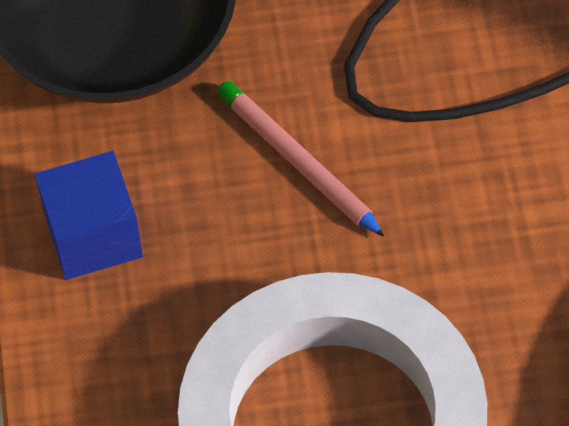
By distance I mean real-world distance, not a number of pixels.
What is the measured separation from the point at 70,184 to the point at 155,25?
10.2cm

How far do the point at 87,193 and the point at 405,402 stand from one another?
14.7 centimetres

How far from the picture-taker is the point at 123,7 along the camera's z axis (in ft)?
3.066

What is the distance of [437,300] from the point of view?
0.865 meters

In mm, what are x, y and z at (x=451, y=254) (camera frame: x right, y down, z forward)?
(66, 16, 876)

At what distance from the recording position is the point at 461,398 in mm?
818

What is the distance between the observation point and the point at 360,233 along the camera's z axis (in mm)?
881

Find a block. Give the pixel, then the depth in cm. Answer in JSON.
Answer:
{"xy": [89, 214], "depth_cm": 85.2}

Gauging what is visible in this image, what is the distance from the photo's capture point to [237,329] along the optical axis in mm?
834

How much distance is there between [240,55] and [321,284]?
129mm

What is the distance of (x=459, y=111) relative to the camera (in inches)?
35.59

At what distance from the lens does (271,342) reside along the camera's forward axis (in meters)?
0.837

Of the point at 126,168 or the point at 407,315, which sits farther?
the point at 126,168

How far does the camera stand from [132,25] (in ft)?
3.050

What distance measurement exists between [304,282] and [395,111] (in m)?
0.099

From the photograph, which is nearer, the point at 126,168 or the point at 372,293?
the point at 372,293

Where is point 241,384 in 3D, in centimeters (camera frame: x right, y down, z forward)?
(-1.6, 6.5, 83.7)
